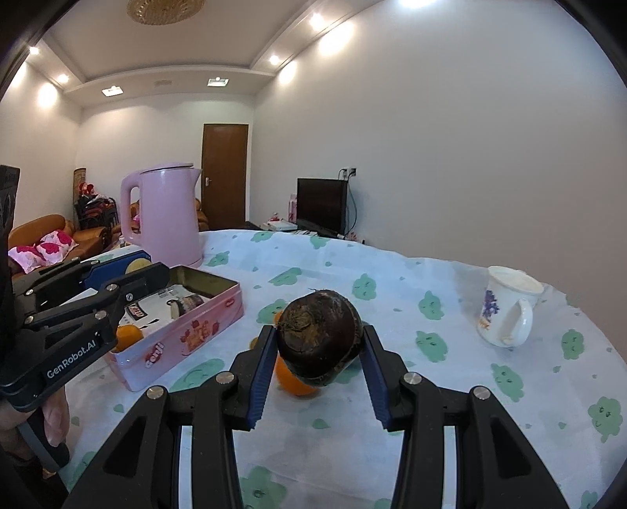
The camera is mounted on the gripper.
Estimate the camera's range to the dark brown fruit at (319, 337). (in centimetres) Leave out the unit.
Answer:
10.1
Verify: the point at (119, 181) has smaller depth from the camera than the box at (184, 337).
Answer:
nope
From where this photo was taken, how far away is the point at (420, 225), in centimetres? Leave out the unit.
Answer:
141.1
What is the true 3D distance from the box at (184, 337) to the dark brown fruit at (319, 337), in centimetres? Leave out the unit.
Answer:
19.7
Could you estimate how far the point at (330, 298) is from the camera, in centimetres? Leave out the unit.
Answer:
11.1
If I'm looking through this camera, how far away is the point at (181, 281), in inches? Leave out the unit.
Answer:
14.7
